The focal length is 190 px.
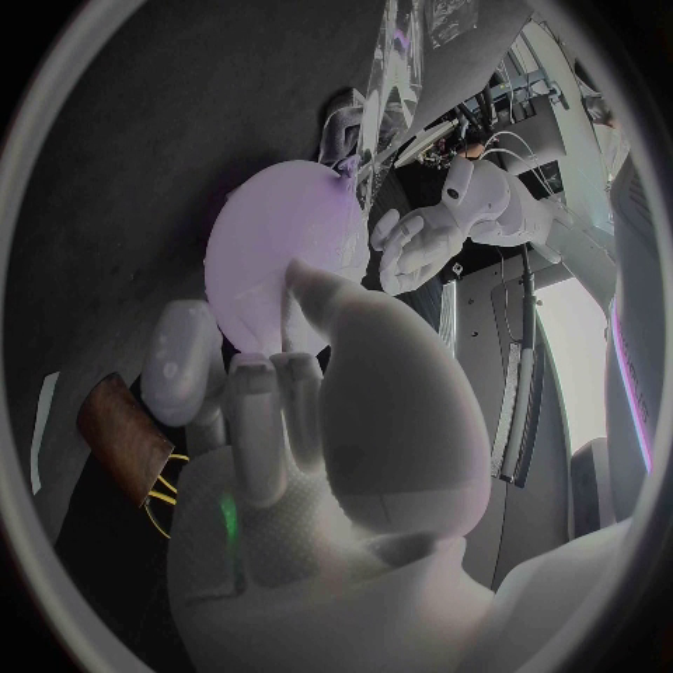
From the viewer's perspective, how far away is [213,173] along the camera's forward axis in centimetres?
9.8

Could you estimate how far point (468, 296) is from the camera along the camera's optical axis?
7.023 ft

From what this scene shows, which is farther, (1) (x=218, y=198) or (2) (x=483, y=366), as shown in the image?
(2) (x=483, y=366)

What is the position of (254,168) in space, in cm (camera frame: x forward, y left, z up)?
(13.1, 6.6, 11.5)

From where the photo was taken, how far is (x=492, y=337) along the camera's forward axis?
5.066ft

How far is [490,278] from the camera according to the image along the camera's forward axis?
200.1cm

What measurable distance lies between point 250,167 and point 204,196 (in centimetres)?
4.4

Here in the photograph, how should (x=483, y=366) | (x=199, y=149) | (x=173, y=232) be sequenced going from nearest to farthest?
1. (x=199, y=149)
2. (x=173, y=232)
3. (x=483, y=366)

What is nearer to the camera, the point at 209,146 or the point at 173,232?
the point at 209,146

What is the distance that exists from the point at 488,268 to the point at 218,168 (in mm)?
3158

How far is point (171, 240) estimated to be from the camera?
4.36 inches

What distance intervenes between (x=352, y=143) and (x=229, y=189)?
153mm

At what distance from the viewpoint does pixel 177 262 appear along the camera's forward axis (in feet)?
0.455

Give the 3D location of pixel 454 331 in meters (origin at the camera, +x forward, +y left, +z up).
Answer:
(2.010, -1.492, 0.043)

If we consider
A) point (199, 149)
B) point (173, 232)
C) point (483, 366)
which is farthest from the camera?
point (483, 366)

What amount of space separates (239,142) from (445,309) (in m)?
2.815

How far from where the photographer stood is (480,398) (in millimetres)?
1321

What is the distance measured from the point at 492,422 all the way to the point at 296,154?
5.816ft

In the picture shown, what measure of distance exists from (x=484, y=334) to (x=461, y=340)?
0.880 feet

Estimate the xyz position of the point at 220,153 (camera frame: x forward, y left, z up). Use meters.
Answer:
(0.089, 0.073, 0.096)

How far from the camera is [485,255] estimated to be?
210.6 cm

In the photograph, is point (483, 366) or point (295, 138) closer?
point (295, 138)

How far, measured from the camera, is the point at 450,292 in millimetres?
2490
